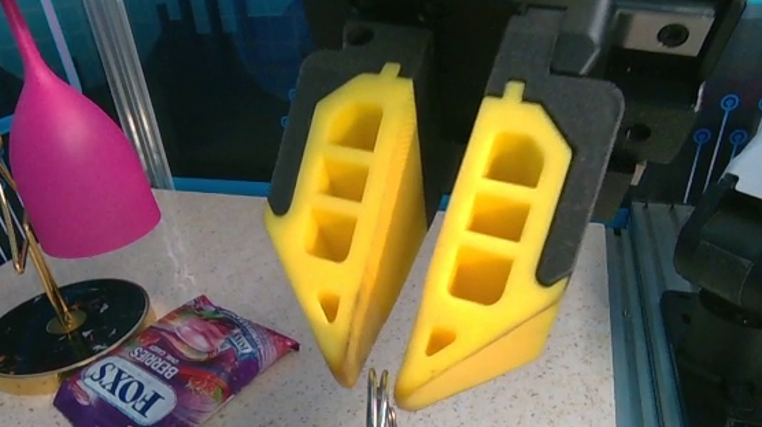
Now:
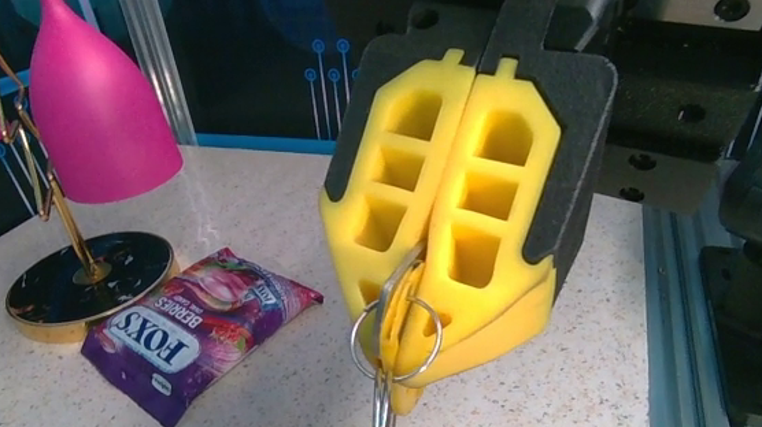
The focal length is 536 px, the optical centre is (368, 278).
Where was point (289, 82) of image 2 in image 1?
[266, 129]
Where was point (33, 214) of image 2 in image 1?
[6, 260]
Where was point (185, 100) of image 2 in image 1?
[162, 145]
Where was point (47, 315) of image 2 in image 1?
[18, 366]
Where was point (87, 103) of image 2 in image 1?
[67, 162]
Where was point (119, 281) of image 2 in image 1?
[94, 330]
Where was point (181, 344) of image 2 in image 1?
[157, 395]
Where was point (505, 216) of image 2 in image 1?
moved
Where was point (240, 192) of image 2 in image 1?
[217, 237]
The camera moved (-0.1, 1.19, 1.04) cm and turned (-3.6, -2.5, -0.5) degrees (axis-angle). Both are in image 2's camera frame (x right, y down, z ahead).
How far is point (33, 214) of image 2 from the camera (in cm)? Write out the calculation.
In image 1: (6, 260)
Lens distortion: small
Without the rotation = (6, 260) rotated by (3.6, 2.5, 0.5) degrees = (38, 224)
Parallax in y = 224 − 214 = 10 px
Pixels from centre = 224 − 278 = -54 px
Depth = (focal length × move down − pixels from centre × move ahead) / parallax = (536 × 1.19 − (-54) × 1.04) / 10 = (637.84 − (-56.16)) / 10 = 694 / 10 = 69.4 cm
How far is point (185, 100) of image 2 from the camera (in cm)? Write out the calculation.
In image 1: (162, 145)
Lens distortion: small
Without the rotation = (162, 145) rotated by (3.6, 2.5, 0.5) degrees = (186, 109)
Parallax in y = 109 − 100 = 9 px, too small to triangulate
Depth ≈ 85.3 cm
